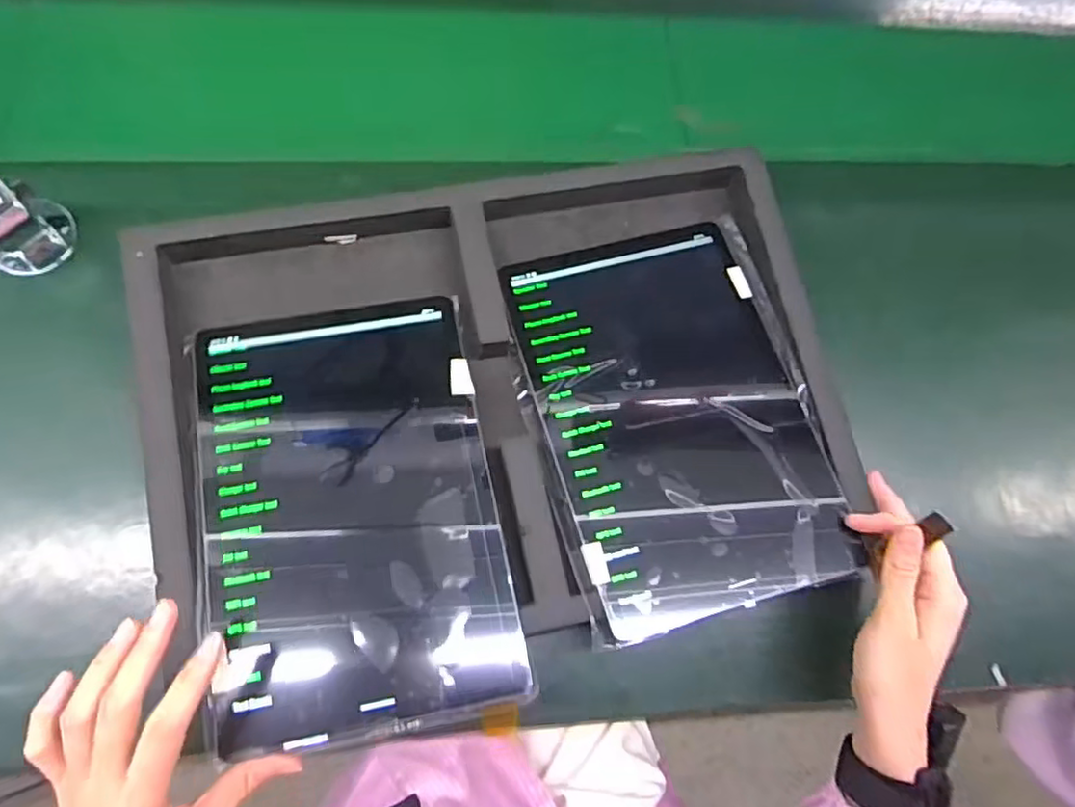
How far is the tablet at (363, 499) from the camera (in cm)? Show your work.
Endpoints: (313, 316), (378, 741)
Real size ≈ 25.5 cm
Apparent size = sqrt((378 - 313)^2 + (741 - 316)^2) = 430 px
Focal length ≈ 650 px
Depth = focal length * real size / apparent size = 650 * 25.5 / 430 = 38.5 cm
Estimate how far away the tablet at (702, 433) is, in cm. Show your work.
Endpoints: (623, 240), (734, 607)
Real size ≈ 25.0 cm
Apparent size = sqrt((734 - 623)^2 + (607 - 240)^2) = 383 px
Depth = focal length * real size / apparent size = 650 * 25.0 / 383 = 42.4 cm
